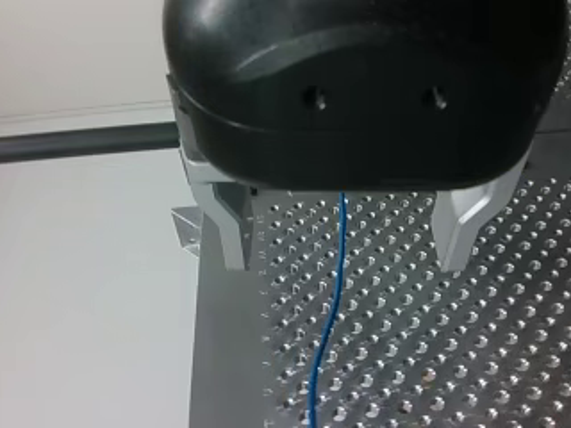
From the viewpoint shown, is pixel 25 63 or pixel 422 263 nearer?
pixel 422 263

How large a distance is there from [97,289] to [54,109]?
753mm

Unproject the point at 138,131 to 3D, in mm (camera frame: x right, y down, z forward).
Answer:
(-164, -92, 616)

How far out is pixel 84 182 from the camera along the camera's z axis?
1.658 meters

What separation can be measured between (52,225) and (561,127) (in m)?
1.368

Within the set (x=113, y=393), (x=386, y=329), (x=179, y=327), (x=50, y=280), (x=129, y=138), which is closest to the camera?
(x=386, y=329)

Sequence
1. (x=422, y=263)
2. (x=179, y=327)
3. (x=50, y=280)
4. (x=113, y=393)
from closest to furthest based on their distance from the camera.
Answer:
(x=422, y=263) < (x=113, y=393) < (x=179, y=327) < (x=50, y=280)

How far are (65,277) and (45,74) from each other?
69.9cm

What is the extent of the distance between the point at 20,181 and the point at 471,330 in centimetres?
162.4

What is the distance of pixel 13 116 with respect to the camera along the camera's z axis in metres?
1.824

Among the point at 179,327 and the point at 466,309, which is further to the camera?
the point at 179,327

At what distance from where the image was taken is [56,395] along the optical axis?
1168 millimetres

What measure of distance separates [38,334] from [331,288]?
3.606 feet

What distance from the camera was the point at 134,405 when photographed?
112.8cm

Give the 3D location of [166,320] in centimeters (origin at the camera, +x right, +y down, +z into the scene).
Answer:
(-27.6, 24.7, 126.6)

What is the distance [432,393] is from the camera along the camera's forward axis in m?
0.331

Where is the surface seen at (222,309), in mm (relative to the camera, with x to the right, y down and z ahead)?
(-46, 69, 394)

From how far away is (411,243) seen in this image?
0.424 meters

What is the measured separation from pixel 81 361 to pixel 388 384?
104.9 centimetres

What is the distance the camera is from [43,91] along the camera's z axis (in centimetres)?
176.7

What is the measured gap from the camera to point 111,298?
133.3 centimetres

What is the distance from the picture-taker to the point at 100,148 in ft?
2.028

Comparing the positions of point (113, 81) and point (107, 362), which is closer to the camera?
point (107, 362)
